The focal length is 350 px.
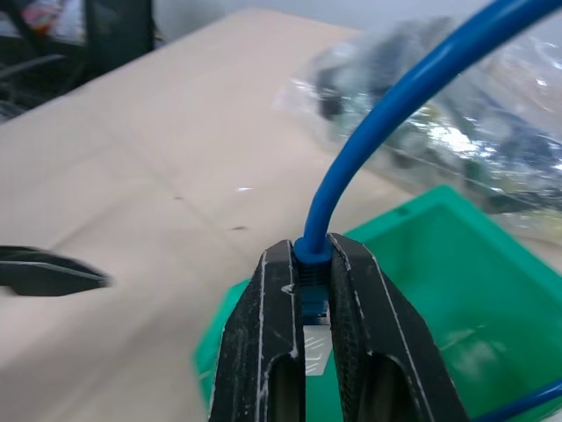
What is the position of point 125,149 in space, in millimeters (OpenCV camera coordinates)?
(-192, -77, 438)

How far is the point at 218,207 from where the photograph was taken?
33.3 cm

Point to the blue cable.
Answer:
(372,129)

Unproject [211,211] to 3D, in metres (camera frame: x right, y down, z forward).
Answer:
(-0.062, 0.001, 0.331)

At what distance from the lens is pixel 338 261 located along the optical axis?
8.1 cm

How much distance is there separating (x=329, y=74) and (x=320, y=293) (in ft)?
1.206

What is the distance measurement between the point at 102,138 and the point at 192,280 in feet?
0.985

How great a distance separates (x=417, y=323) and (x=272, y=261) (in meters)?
0.033

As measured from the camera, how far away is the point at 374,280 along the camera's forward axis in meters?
0.072

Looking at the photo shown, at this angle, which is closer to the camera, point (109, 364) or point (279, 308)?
point (279, 308)

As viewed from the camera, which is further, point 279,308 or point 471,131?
point 471,131

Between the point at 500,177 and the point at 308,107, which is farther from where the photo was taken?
the point at 308,107

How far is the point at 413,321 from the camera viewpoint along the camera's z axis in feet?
0.208

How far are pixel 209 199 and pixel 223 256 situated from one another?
75 millimetres

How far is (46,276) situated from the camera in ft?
0.538

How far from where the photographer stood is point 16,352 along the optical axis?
260 mm

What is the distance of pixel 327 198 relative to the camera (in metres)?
0.075

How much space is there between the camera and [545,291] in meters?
0.148
